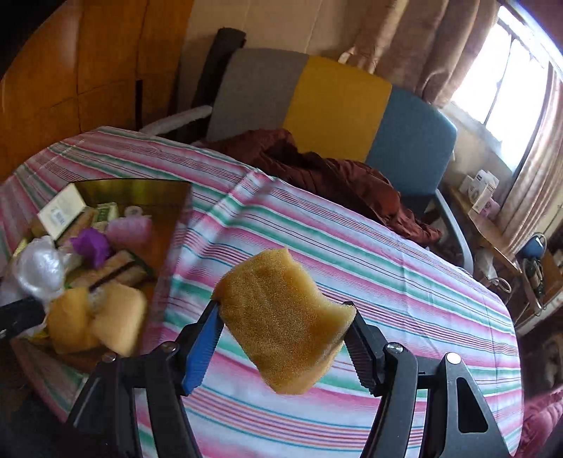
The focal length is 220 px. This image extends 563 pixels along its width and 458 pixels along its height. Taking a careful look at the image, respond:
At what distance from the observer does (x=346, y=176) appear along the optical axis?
1.713 ft

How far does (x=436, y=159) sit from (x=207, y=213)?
3.146 ft

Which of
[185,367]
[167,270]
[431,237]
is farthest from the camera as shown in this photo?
[431,237]

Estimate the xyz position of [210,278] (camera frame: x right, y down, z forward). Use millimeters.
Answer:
(-85, 39, 255)

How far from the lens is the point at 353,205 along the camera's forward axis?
1.613ft

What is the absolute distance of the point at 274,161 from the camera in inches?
21.28

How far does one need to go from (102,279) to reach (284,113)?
0.90 meters

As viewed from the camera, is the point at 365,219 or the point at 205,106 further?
the point at 205,106

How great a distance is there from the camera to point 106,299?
135 millimetres

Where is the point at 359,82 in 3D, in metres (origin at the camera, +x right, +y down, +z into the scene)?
(0.332, -0.682, 0.666)

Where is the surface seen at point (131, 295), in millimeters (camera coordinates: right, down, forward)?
(-122, 39, 144)

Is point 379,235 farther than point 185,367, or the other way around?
point 379,235

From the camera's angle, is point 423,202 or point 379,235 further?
point 423,202

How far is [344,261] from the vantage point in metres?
0.34

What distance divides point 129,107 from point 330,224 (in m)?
1.24

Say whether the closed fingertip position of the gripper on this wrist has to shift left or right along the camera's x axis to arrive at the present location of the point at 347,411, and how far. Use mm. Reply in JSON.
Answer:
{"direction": "right", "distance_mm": 74}

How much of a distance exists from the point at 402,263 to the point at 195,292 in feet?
1.20

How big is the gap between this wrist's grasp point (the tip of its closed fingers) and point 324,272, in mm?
193

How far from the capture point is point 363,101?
698 millimetres

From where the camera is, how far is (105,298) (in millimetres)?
137

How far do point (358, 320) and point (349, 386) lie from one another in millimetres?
171

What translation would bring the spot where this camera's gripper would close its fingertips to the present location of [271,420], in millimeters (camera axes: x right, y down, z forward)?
(-9, 133, 32)

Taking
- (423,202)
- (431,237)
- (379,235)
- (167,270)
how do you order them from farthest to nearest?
(423,202)
(431,237)
(379,235)
(167,270)

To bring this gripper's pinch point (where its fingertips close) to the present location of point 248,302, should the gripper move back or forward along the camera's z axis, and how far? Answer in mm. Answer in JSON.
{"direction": "back", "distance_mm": 18}

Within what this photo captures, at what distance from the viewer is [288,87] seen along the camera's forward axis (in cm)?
74.4

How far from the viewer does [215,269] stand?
266mm

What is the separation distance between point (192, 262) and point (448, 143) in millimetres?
1074
